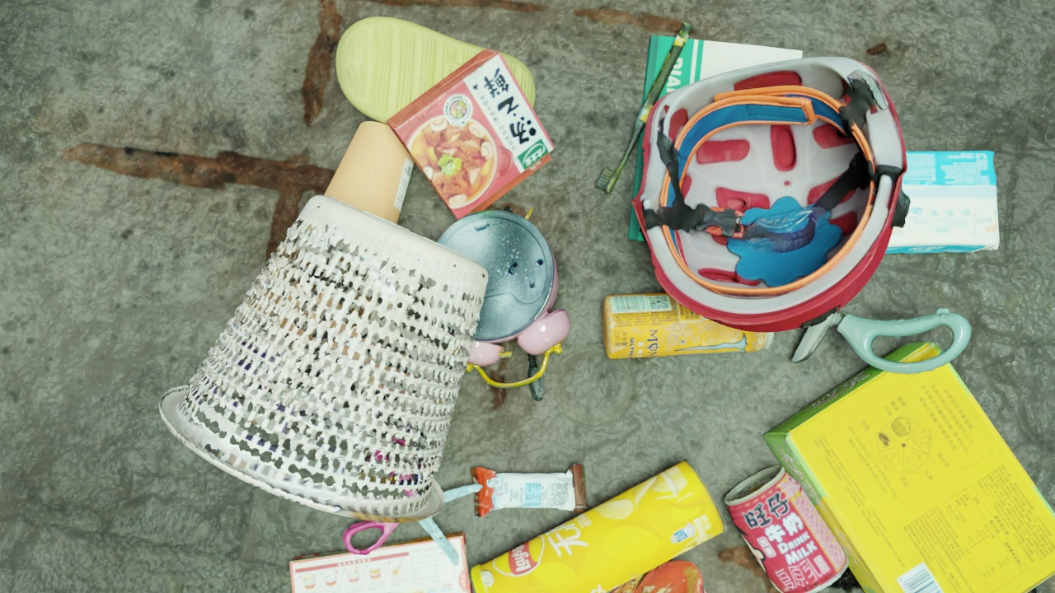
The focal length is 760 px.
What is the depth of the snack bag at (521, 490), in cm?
68.1
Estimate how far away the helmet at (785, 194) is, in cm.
62.7
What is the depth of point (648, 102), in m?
0.723
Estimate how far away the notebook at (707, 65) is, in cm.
73.3
